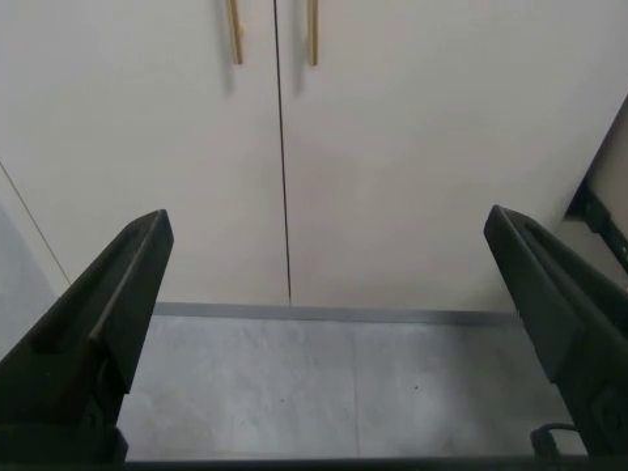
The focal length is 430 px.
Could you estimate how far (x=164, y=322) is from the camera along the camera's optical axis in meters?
0.933

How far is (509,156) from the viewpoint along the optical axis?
1.897 ft

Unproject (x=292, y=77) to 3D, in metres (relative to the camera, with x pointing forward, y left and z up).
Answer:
(0.507, 0.026, 0.187)

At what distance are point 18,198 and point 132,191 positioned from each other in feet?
0.600

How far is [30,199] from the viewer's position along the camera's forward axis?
0.638 m

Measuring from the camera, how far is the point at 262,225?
0.674m

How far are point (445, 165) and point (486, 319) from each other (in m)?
0.481

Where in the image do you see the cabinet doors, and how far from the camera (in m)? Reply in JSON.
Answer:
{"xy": [275, 131], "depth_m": 0.558}

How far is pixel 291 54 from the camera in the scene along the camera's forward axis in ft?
1.599

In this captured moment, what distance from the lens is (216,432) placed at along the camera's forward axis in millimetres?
761

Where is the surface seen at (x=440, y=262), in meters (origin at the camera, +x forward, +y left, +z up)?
(0.728, -0.214, -0.046)

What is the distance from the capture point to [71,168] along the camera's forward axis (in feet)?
1.964

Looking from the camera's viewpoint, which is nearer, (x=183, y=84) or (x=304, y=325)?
(x=183, y=84)

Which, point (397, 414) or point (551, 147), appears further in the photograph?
point (397, 414)

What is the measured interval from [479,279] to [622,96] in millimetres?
349

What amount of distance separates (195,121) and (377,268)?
387 mm

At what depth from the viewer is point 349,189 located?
62.1 centimetres

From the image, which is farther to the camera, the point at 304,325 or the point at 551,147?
the point at 304,325
